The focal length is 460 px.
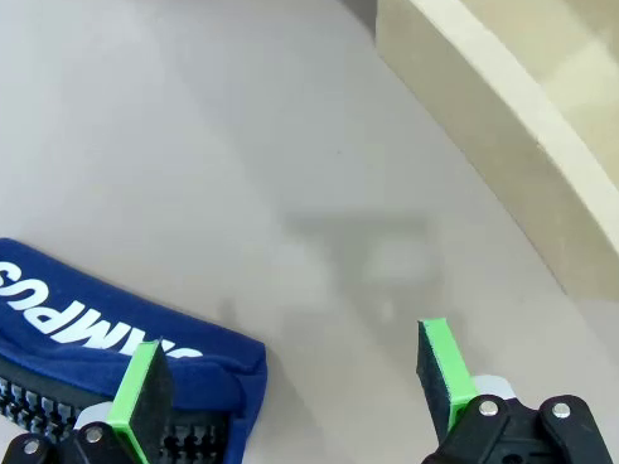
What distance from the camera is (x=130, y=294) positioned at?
248mm

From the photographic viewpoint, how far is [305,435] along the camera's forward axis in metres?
0.243

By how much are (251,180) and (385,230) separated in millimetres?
80

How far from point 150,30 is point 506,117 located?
0.746 feet

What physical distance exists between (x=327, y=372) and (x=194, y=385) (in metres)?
0.090

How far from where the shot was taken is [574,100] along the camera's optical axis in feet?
0.788

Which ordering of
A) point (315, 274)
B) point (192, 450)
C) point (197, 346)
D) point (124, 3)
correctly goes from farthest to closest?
point (124, 3)
point (315, 274)
point (197, 346)
point (192, 450)

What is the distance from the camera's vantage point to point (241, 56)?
26.1 centimetres

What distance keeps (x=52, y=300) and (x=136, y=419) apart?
15.2 cm

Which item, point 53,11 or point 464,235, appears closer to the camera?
point 464,235

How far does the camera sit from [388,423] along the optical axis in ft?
0.785

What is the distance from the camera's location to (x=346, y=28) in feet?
0.840

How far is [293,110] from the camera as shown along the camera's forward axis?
256 millimetres

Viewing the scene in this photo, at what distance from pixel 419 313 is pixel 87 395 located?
0.170m

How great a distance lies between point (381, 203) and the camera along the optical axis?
248 mm

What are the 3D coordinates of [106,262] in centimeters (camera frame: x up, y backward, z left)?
(-2.0, -26.1, 12.4)

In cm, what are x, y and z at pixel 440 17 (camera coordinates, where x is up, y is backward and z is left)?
(8.6, -16.6, -5.4)

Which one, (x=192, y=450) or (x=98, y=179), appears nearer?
(x=192, y=450)

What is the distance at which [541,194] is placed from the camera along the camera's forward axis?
189 mm

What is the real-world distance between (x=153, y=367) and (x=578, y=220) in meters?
0.171

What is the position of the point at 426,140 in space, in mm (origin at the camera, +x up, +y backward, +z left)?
(51, -247, -66)

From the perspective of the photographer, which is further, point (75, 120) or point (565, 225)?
point (75, 120)

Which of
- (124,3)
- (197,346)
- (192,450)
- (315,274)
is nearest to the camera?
(192,450)
